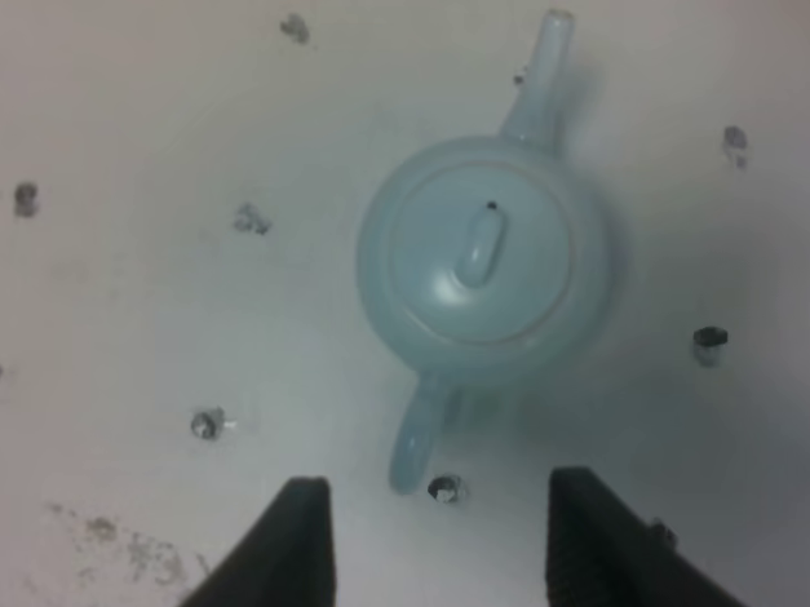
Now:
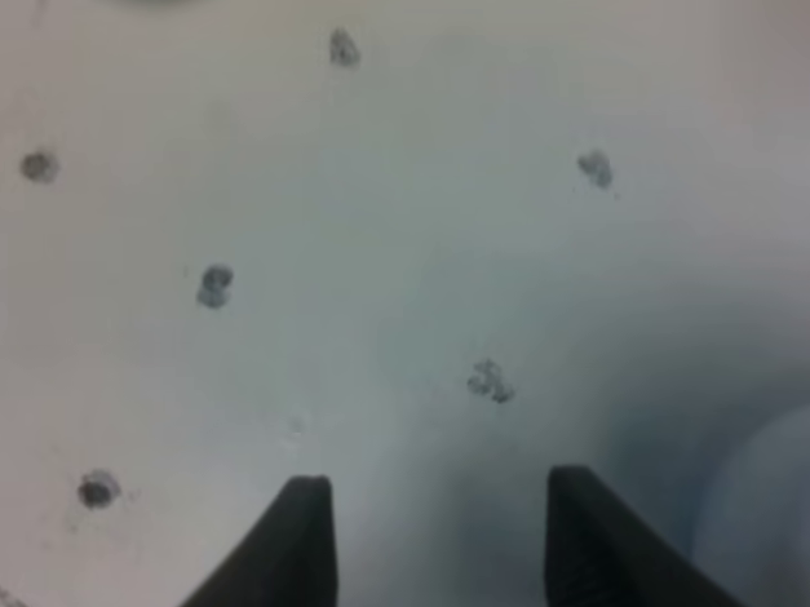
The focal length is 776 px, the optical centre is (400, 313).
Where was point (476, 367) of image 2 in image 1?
[236, 211]
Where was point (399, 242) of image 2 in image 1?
[157, 130]
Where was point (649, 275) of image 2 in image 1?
[350, 107]
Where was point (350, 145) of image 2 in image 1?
[100, 62]
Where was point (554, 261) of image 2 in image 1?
[278, 114]
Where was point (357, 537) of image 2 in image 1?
[177, 357]
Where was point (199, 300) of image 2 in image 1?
[15, 215]
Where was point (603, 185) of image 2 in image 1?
[303, 43]
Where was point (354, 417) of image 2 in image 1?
[155, 272]
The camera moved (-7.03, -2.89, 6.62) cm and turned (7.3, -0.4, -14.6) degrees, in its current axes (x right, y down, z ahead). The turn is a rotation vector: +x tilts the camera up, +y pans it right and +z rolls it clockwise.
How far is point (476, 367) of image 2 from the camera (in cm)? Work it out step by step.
Match in image 1: (236, 211)
Lens distortion: small
Corrected for the turn = (236, 211) rotated by (-7.3, 0.4, 14.6) degrees = (262, 273)
Disparity in x = 262 - 476 = -214 px
Pixels from centre = 262 - 400 = -138 px
Depth = (focal length * move right - pixels from centre * move ahead) / disparity = (776 * (-7.03) - (-138) * 6.62) / (-214) = (-5455.28 - (-913.56)) / (-214) = -4541.72 / (-214) = 21.2 cm
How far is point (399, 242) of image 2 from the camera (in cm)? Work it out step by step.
Match in image 1: (157, 130)
Lens distortion: small
Corrected for the turn = (157, 130) rotated by (-7.3, 0.4, 14.6) degrees = (209, 178)
Disparity in x = 209 - 399 = -190 px
Pixels from centre = 209 - 400 = -191 px
Depth = (focal length * move right - pixels from centre * move ahead) / disparity = (776 * (-7.03) - (-191) * 6.62) / (-190) = (-5455.28 - (-1264.42)) / (-190) = -4190.86 / (-190) = 22.1 cm
